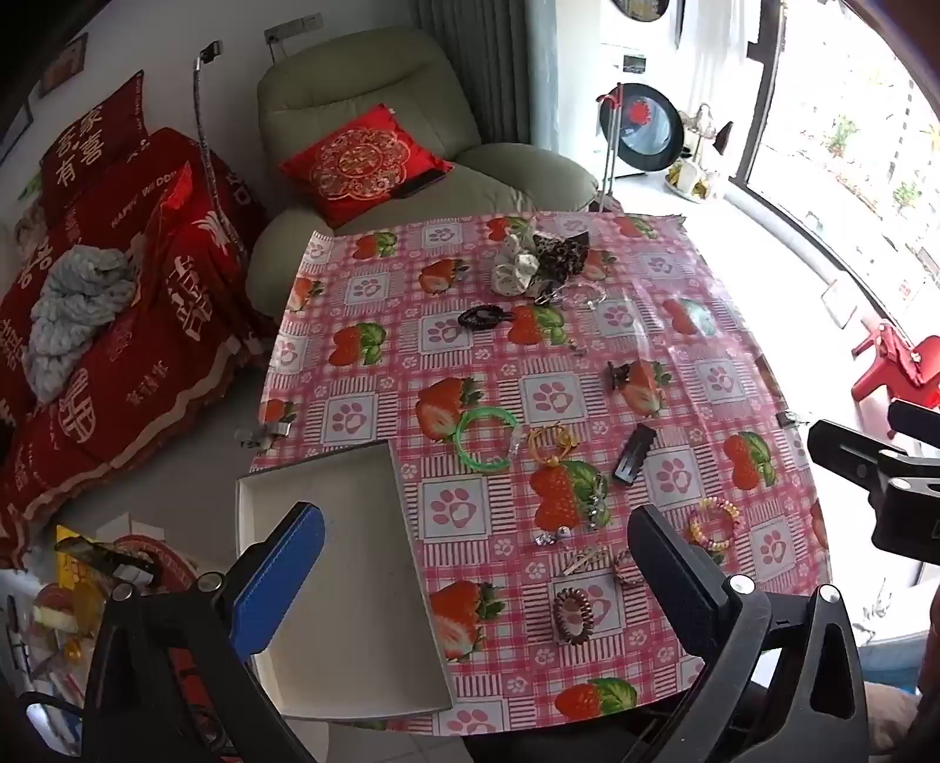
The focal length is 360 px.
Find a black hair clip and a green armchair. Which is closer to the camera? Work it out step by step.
Black hair clip: pixel (484, 316), depth ≈ 50.0 cm
Green armchair: pixel (527, 176), depth ≈ 86.5 cm
Compare the depths: 50.0 < 86.5
Closer to the camera: black hair clip
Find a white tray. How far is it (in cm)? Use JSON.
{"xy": [353, 650], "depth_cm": 29.7}
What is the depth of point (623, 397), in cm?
43.1
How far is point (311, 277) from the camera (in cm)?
58.9
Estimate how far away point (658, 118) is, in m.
1.210
